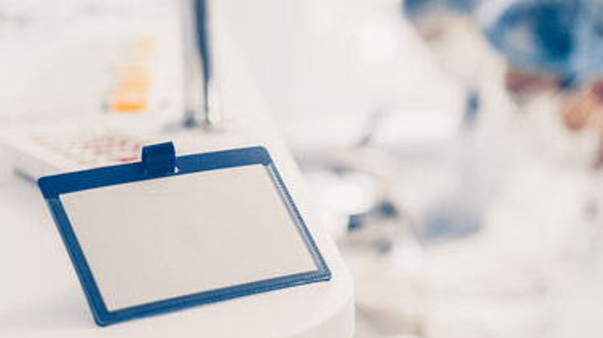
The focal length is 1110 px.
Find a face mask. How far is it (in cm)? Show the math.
Pixel: (559, 136)
Edge pixels: (522, 110), (597, 157)
Apparent span = sqrt((597 - 522)^2 + (157 - 110)^2) = 89 px
Real span: about 12.0 cm
Depth = focal length * real span / apparent span = 1110 * 12.0 / 89 = 149.7 cm
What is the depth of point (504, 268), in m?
1.783
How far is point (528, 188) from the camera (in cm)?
185.8
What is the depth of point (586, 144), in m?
1.465
